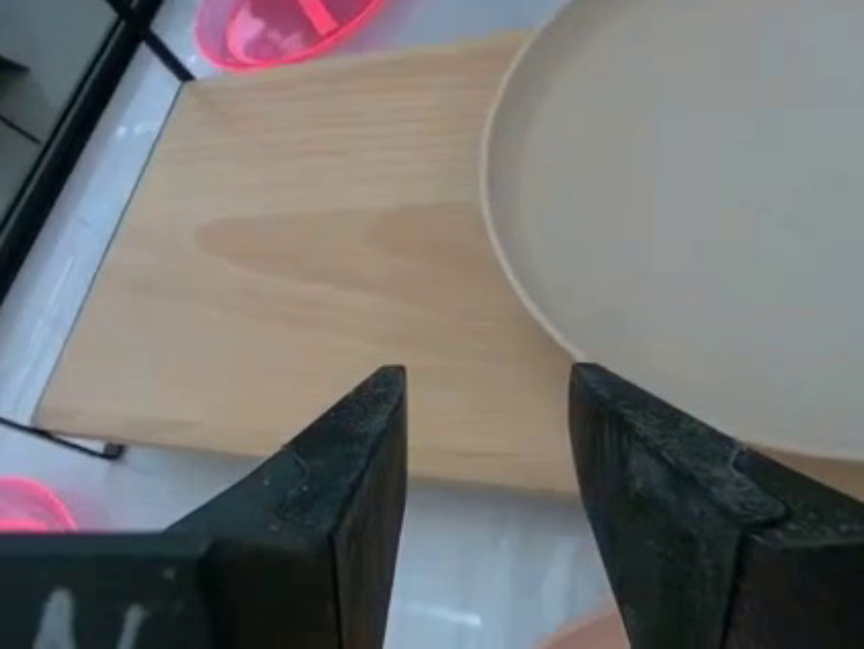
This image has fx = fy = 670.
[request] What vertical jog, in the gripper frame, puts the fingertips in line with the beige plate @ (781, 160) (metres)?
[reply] Up: 0.021 metres
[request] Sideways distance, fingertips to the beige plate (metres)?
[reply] Right: 0.104 metres
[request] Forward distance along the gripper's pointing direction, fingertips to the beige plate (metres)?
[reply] About 0.121 metres
